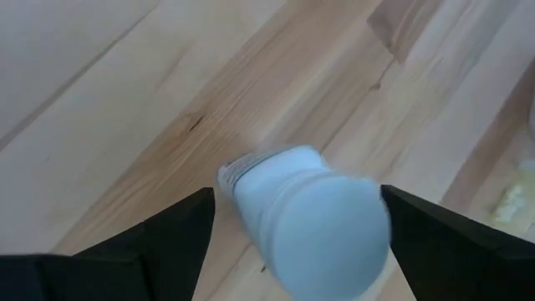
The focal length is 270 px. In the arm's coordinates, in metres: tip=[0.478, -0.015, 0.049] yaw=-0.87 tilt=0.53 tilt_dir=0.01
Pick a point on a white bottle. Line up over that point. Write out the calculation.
White bottle: at (314, 214)
Spot straight below the gripper: (297, 199)
Gap right in the picture ≈ -0.011 m (measured parallel to the ground, though from here the point appears right of the landing spot)
Gap up in the picture ≈ 0.000 m
Picture right, in the arm's axes = (cos(yaw), sin(yaw)) = (cos(-0.87), sin(-0.87)) = (0.645, -0.764)
Picture up, in the arm's axes = (-sin(yaw), cos(yaw)) = (0.764, 0.645)
Move = gap right · picture right + gap up · picture up = -0.011 · (0.645, -0.764) + 0.000 · (0.764, 0.645) = (-0.007, 0.008) m
New position = tip + move = (0.478, -0.015) + (-0.007, 0.008) = (0.471, -0.007) m
Distance to move = √((-0.007)² + 0.008²) = 0.011 m
Lined up before moving (within 0.02 m)? 0.011 < 0.02, so yes
